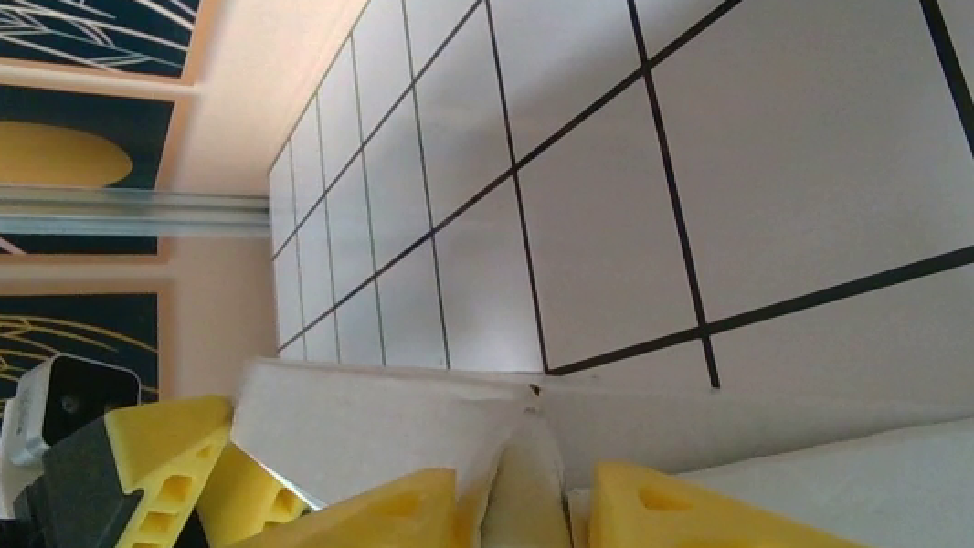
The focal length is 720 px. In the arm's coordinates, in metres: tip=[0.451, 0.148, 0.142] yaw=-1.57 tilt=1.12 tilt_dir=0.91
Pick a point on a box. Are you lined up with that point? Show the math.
Box: at (806, 441)
Where the gripper would land if lowered vertically: (716, 475)
Error right in the image ≈ 0.001 m
Error up in the image ≈ 0.004 m
Image right, in the arm's axes = (cos(yaw), sin(yaw)) = (cos(-1.57), sin(-1.57)) = (0.001, -1.000)
Image up, in the arm's axes = (-sin(yaw), cos(yaw)) = (1.000, 0.001)
Move = error right · image right + error up · image up = 0.001 · (0.001, -1.000) + 0.004 · (1.000, 0.001) = (0.004, -0.001) m
Target = tip + move = (0.451, 0.148) + (0.004, -0.001) = (0.455, 0.147) m
Length of the move = √(0.004² + (-0.001)²) = 0.004 m
Lined up (within 0.02 m)? 0.004 < 0.02, so yes
